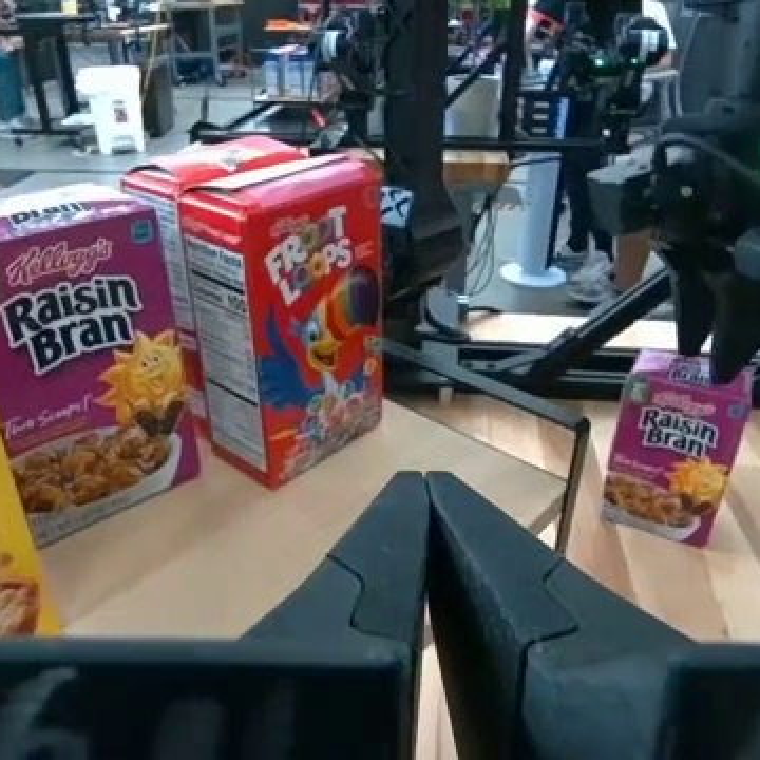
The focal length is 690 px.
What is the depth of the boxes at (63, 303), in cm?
26.2
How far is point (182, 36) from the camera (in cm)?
517.2
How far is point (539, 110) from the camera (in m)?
1.896
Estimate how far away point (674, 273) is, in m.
0.430
